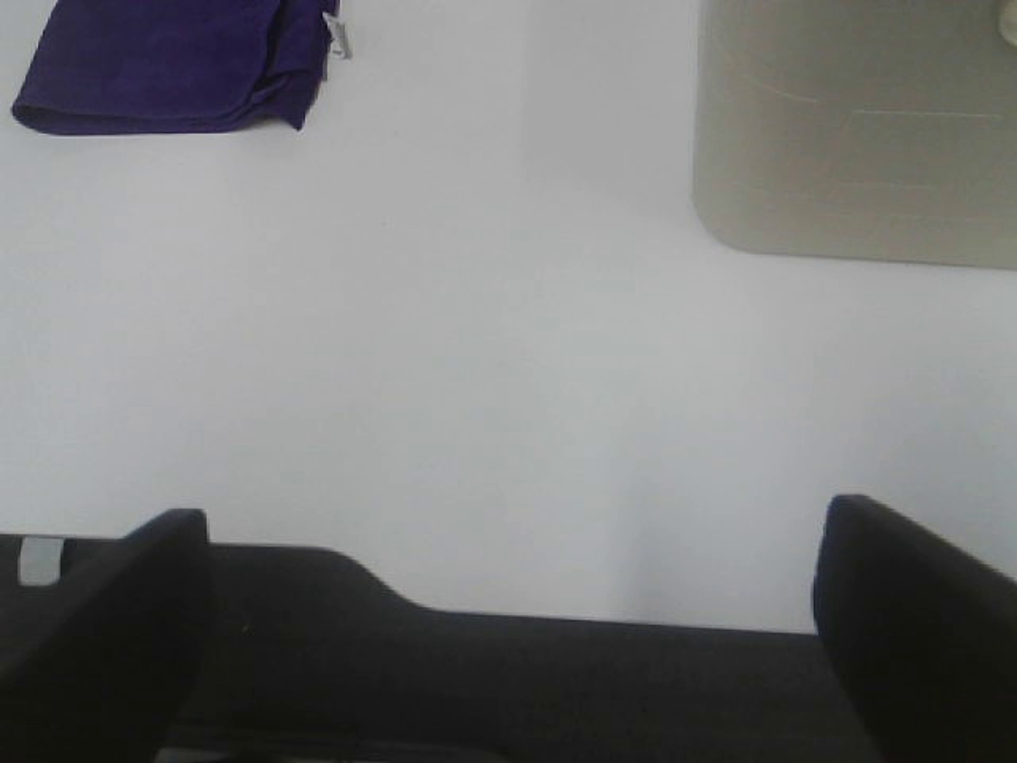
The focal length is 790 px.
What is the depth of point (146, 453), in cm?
38.5
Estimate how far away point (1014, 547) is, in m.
0.344
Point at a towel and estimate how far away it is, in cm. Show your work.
Position in the image: (118, 67)
Edges: (30, 67), (323, 67)
Apparent size = 323 - 30 = 293 px
Real size ≈ 16.3 cm
Depth = focal length * real size / apparent size = 790 * 16.3 / 293 = 43.9 cm
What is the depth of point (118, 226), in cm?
42.3
